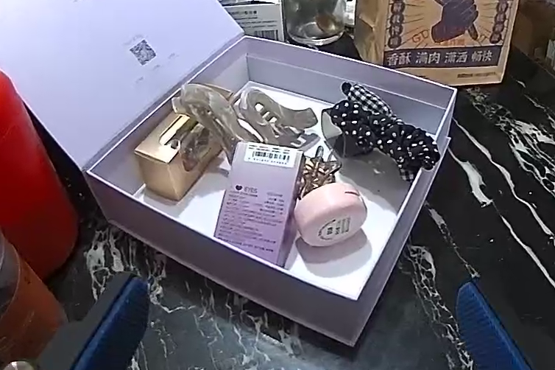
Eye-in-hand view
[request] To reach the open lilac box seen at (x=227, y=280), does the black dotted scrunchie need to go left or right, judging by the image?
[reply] Left.
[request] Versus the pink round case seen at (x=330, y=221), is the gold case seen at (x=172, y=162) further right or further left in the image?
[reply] Left.
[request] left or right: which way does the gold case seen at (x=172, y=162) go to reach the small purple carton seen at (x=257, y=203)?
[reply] Right.
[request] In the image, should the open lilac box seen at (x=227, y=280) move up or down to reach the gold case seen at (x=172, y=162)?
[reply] Up.
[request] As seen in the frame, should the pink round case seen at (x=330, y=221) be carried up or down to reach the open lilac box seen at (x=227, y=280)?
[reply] Down.
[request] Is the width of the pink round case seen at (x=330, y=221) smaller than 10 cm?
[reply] Yes.
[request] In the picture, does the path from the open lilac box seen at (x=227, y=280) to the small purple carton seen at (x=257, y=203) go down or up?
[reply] Up.
